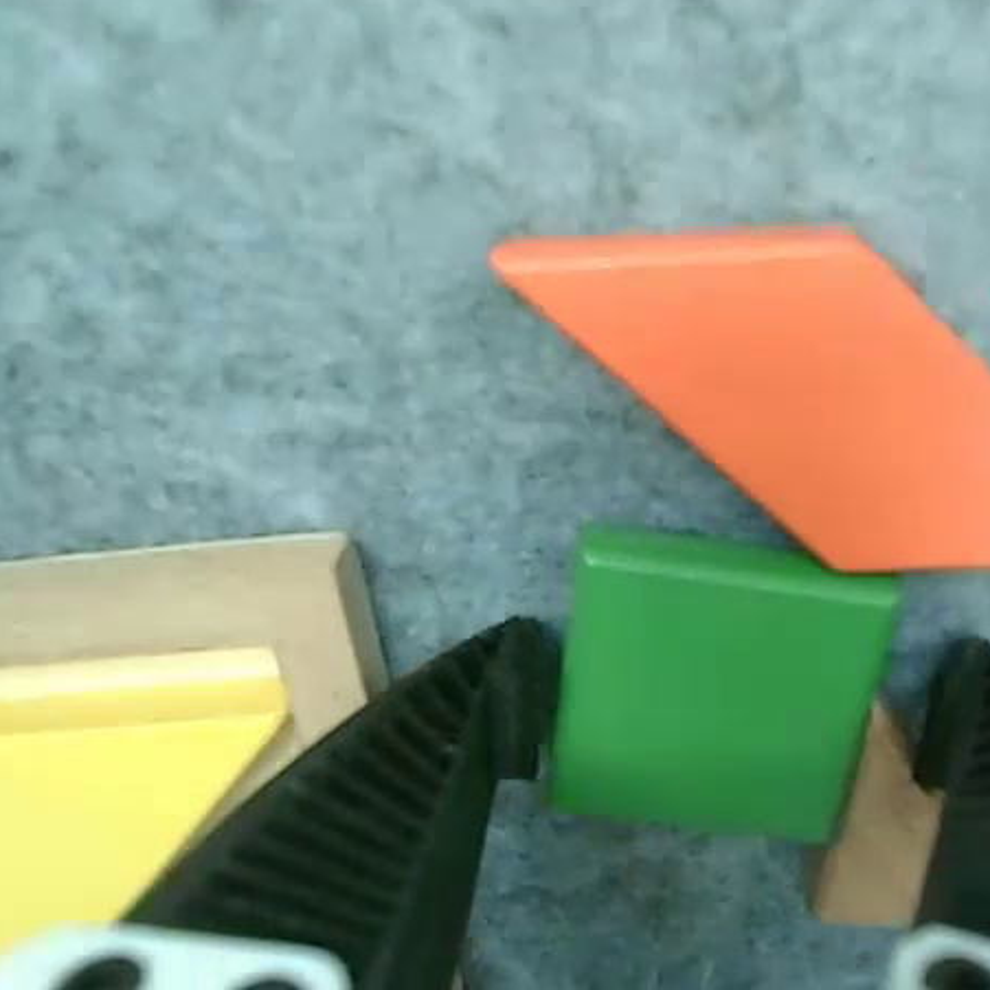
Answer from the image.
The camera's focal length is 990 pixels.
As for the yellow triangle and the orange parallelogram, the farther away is the yellow triangle.
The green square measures 35 mm across.
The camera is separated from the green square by 110 mm.
